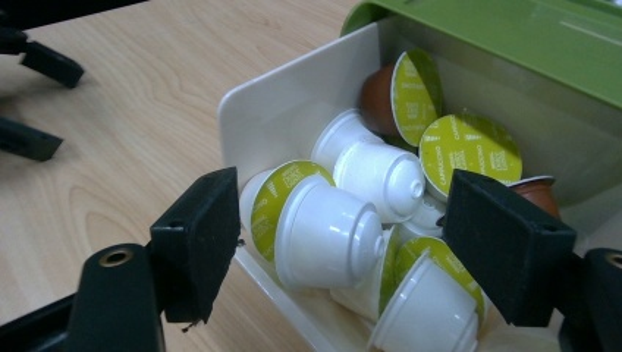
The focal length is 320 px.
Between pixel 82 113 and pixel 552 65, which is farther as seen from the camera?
pixel 82 113

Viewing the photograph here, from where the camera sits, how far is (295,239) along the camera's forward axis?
128mm

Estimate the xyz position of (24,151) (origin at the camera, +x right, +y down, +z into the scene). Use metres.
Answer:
(-0.198, -0.017, 0.219)

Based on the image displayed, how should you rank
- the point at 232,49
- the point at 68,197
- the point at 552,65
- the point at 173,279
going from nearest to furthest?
the point at 173,279
the point at 552,65
the point at 68,197
the point at 232,49

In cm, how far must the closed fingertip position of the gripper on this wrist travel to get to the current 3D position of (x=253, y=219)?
4.5

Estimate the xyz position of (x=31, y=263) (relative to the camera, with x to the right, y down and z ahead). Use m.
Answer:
(-0.164, 0.052, 0.186)

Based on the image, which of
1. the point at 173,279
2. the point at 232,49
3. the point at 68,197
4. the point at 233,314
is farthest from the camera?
the point at 232,49

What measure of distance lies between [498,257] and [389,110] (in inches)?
4.06

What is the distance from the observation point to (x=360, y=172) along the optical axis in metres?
0.16

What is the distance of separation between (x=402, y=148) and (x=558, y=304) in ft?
0.39

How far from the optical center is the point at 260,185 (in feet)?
0.47

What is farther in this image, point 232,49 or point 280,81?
point 232,49

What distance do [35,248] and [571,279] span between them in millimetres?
256

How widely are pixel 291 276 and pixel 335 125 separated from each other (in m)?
0.09

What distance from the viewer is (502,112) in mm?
170

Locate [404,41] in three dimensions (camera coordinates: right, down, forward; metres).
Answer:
(0.054, -0.077, 0.182)

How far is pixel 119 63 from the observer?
1.064ft

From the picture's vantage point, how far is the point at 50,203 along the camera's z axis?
213mm

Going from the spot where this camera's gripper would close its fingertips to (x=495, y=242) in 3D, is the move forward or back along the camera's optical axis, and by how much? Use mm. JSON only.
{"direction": "back", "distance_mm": 34}

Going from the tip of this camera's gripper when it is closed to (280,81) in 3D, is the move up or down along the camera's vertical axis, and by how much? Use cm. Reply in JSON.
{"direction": "up", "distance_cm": 4.9}

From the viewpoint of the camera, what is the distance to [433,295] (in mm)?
131

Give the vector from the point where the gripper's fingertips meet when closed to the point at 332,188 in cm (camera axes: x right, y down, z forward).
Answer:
(0.1, -0.1, 2.7)

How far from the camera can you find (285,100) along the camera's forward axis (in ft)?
0.50

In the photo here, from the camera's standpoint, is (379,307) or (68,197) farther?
(68,197)

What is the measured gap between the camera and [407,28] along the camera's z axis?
0.18 meters
